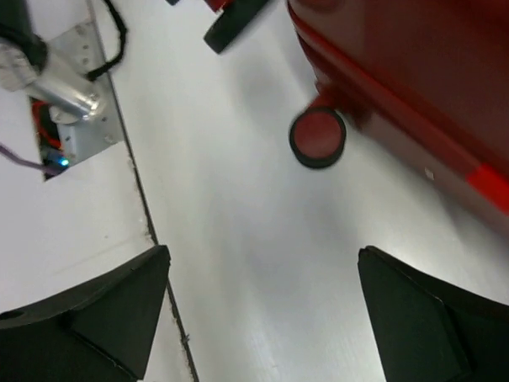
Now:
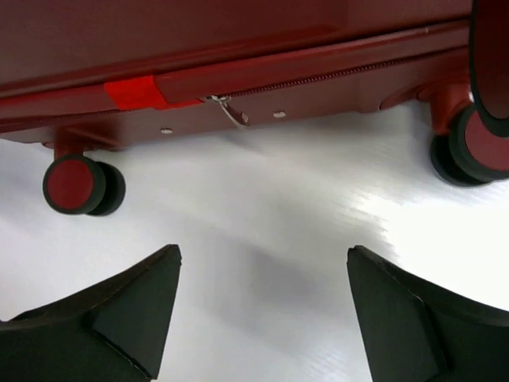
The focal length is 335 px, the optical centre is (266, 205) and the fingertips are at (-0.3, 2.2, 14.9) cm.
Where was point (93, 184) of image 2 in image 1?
[334, 151]
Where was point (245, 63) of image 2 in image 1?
out of view
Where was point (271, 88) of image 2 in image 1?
out of view
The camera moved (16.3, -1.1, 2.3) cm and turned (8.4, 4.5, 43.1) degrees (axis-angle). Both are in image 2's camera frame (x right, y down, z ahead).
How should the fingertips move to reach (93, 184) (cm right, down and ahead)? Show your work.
In image 1: (334, 151)
Lens distortion: small
Without the rotation = (334, 151) rotated by (-8.4, -4.5, -43.1) degrees = (272, 175)
Shift in x = 272 - 93 = 179 px
Pixels from centre = 272 - 266 = 6 px
Depth = (focal length * move right - pixels from centre * move ahead) / shift = (335 * 16.3 - 6 * 2.3) / 179 = (5460.5 - 13.8) / 179 = 5446.7 / 179 = 30.4 cm
Right of the camera = (x - centre x) * depth / focal length = (93 - 266) * 30.4 / 335 = -15.7 cm
Down from the camera = (y - centre y) * depth / focal length = (184 - 205) * 30.4 / 335 = -1.9 cm
Offset = (right, down, depth) - fingertips = (-15.7, -1.9, 30.4) - (-0.3, 2.2, 14.9) = (-15.4, -4.1, 15.5) cm
If I closed now, would that point be between the fingertips? no
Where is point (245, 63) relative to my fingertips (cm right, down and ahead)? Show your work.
In image 1: out of view, so can't triangulate
Depth by eye ≈ 15.8 cm
Right of the camera = (x - centre x) * depth / focal length = (245 - 266) * 15.8 / 335 = -1.0 cm
Down from the camera = (y - centre y) * depth / focal length = (63 - 205) * 15.8 / 335 = -6.7 cm
Offset = (right, down, depth) - fingertips = (-1.0, -6.7, 15.8) - (-0.3, 2.2, 14.9) = (-0.7, -8.9, 0.9) cm
If I closed now, would that point be between the fingertips? no
